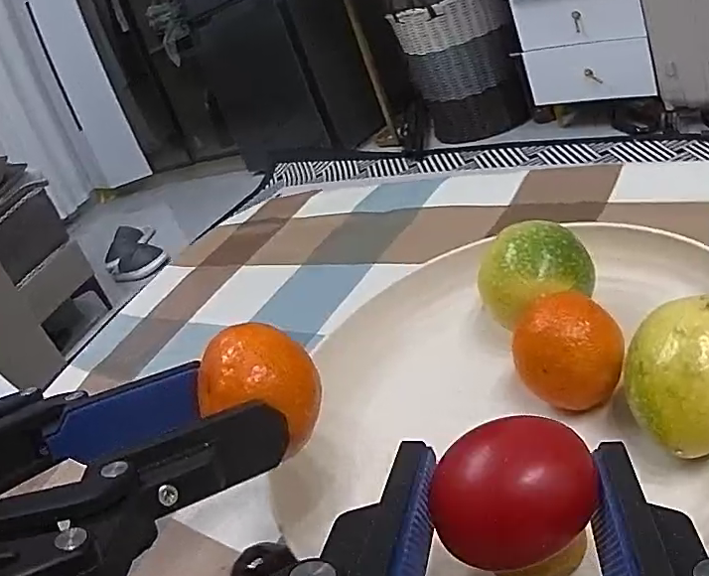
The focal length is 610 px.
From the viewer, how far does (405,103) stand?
2.404 meters

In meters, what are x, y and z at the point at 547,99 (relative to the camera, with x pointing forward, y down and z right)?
(1.786, -0.600, 0.585)

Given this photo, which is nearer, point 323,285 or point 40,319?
point 323,285

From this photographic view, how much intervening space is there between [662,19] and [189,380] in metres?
1.660

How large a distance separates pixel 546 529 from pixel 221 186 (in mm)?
2823

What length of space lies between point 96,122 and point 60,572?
378.7 cm

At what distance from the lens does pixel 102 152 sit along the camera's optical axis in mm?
3531

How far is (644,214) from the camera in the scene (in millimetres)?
342

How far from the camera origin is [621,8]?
1.457m

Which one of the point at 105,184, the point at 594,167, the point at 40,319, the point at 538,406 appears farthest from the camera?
the point at 105,184

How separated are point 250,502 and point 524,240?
0.592ft

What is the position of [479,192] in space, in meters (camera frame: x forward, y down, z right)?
(0.451, -0.073, 0.093)

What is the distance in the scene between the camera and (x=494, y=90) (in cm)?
200.8

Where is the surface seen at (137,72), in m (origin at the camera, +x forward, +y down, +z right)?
(2.986, -1.122, -1.212)

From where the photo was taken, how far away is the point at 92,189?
388.0 centimetres

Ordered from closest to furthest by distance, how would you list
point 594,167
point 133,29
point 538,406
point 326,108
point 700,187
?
point 538,406, point 700,187, point 594,167, point 326,108, point 133,29

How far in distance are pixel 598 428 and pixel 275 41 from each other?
222.2 centimetres

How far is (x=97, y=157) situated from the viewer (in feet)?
11.772

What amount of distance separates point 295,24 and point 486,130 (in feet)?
2.641

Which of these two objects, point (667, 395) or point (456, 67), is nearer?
point (667, 395)

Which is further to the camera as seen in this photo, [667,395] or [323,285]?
[323,285]

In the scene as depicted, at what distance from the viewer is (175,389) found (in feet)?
0.581

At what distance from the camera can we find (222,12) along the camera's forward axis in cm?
222.7
